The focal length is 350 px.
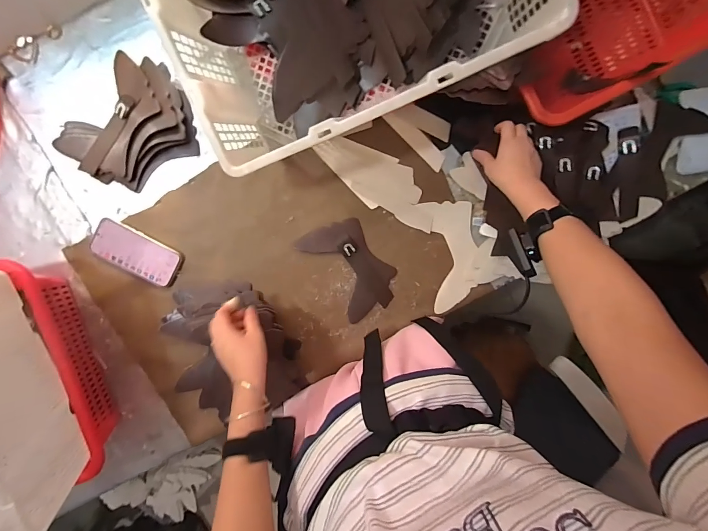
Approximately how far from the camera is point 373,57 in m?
0.558

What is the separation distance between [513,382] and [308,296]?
2.096 feet

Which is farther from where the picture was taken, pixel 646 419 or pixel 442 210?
pixel 442 210

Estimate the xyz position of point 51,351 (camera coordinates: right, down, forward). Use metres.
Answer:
(-0.484, 0.138, 0.552)

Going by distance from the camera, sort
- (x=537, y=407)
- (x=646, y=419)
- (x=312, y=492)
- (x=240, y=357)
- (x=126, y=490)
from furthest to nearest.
1. (x=126, y=490)
2. (x=537, y=407)
3. (x=240, y=357)
4. (x=312, y=492)
5. (x=646, y=419)

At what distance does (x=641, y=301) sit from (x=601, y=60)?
0.533m

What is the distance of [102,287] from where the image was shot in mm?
658

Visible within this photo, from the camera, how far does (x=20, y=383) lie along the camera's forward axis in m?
0.492

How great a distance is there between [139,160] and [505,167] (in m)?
0.633

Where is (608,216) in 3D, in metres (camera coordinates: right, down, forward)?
(0.488, -0.095, 0.662)

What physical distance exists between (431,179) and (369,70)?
21.9cm

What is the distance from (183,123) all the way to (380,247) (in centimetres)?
42.5

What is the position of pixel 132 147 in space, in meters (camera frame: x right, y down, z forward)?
(-0.393, -0.210, 0.613)

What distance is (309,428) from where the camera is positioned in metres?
0.494

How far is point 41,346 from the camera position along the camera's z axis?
538mm

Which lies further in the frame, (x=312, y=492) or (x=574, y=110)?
(x=574, y=110)

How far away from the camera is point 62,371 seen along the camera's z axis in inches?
21.92

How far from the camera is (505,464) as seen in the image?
31.1cm

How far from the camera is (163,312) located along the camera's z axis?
66.7cm

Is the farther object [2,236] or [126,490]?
[126,490]

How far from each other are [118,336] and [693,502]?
81.4cm

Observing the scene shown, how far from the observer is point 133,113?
596 mm

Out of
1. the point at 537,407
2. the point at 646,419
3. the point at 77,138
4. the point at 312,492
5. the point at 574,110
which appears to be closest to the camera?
the point at 646,419
